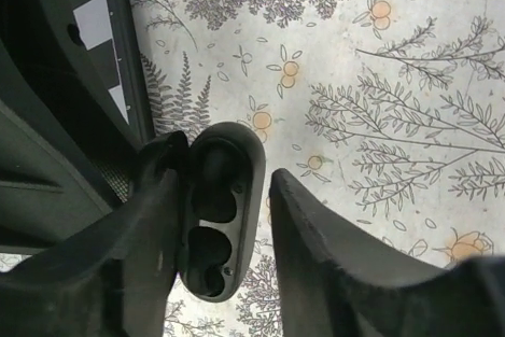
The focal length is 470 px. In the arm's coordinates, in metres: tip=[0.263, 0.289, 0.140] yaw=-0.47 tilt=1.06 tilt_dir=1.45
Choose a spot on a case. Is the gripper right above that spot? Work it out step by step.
Case: pixel (221, 215)
Where the gripper would land: (223, 179)
Error right in the picture ≈ -0.004 m
Error up in the picture ≈ -0.012 m
Picture right, in the arm's axes = (cos(yaw), sin(yaw)) = (cos(-0.47), sin(-0.47)) = (0.892, -0.453)
Picture up, in the arm's axes = (-sin(yaw), cos(yaw)) = (0.453, 0.892)
Move = error right × picture right + error up × picture up = -0.004 × (0.892, -0.453) + (-0.012) × (0.453, 0.892) = (-0.009, -0.009) m
Target = tip + move = (0.263, 0.289) + (-0.009, -0.009) = (0.254, 0.280) m
Length of the move = √((-0.009)² + (-0.009)²) = 0.013 m
Lined up (within 0.02 m)? 0.013 < 0.02, so yes
